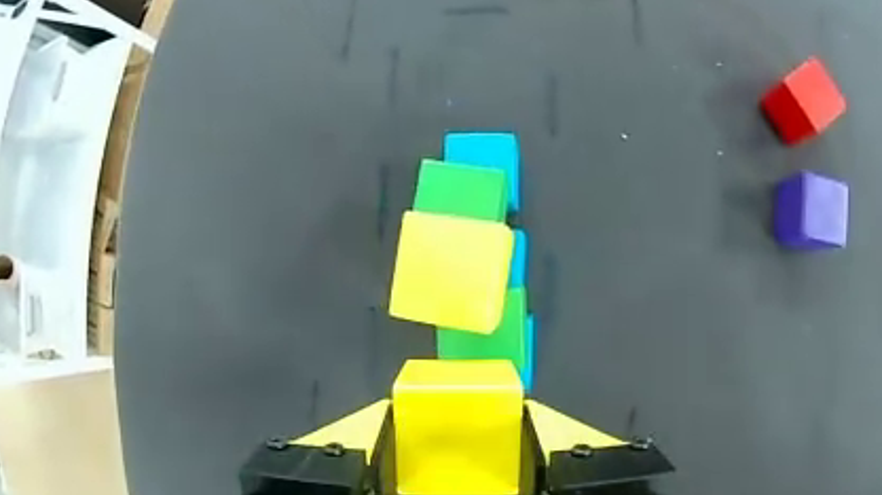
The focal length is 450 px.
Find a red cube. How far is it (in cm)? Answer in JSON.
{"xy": [804, 102], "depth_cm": 15.6}
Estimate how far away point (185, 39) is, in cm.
26.5
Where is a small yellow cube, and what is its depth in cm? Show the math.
Location: (451, 269)
Opposite edges: (397, 263), (506, 280)
Span in the image = sqrt((506 - 397)**2 + (280 - 263)**2) = 110 px
True span ~ 3.1 cm
Distance = focal length * true span / span in the image = 450 * 3.1 / 110 = 12.7 cm
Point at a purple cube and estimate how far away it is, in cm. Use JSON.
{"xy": [809, 202], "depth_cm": 15.4}
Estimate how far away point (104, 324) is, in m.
1.073
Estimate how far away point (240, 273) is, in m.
0.235
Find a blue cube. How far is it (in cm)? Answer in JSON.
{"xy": [466, 149], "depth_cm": 18.6}
